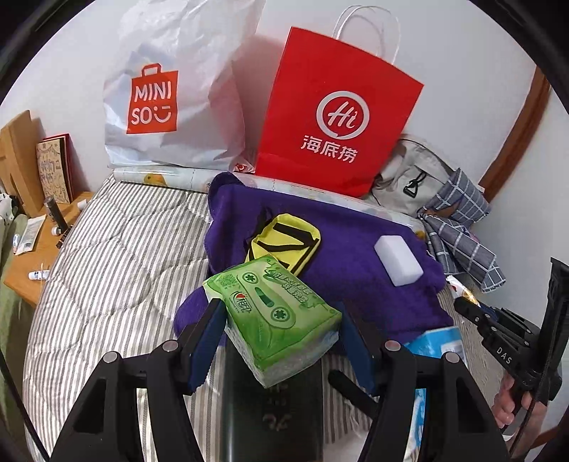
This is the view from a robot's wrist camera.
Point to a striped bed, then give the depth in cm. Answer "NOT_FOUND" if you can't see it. (117, 270), 21 cm
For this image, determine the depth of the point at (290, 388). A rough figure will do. Close to 14 cm.
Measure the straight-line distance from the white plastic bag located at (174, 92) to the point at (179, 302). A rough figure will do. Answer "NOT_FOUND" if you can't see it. They're about 26 cm apart.
